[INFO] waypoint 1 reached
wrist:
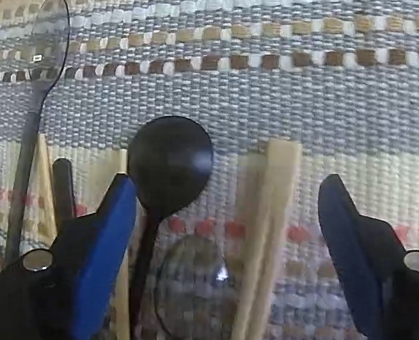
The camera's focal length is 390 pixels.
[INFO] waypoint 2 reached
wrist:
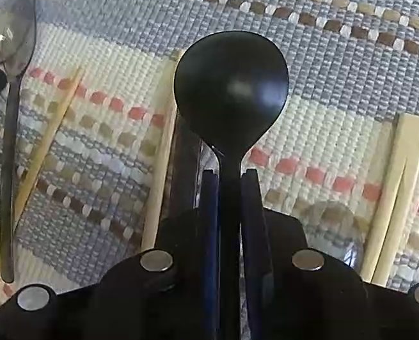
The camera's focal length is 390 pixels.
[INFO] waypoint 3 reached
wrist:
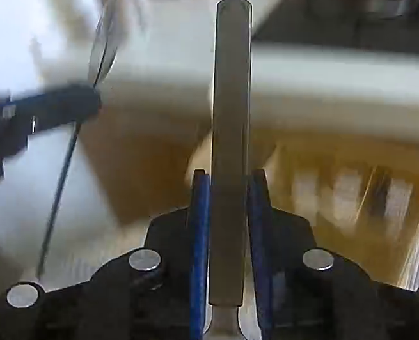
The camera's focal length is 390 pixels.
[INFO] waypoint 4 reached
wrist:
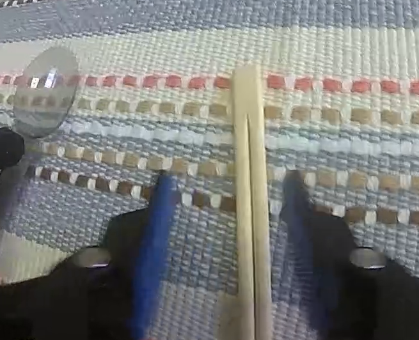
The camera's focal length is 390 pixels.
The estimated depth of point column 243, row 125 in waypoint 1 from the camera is 158 mm.
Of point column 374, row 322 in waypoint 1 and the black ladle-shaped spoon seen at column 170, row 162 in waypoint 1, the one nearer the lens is point column 374, row 322 in waypoint 1.
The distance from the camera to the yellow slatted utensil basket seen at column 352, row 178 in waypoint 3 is 313 mm.
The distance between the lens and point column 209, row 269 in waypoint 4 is 163 mm.
